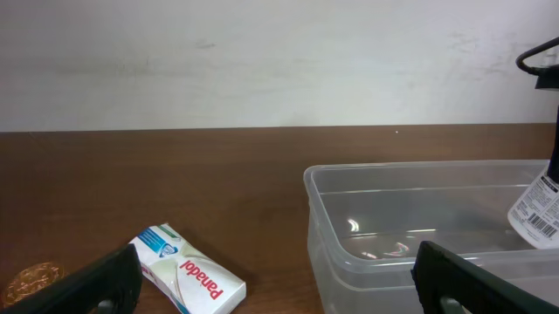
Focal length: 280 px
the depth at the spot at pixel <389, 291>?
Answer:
217 mm
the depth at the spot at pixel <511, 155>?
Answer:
575 mm
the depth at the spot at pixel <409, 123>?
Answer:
685 mm
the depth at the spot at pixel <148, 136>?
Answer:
561 mm
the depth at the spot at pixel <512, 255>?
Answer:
205 mm
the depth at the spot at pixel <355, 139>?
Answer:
602 mm
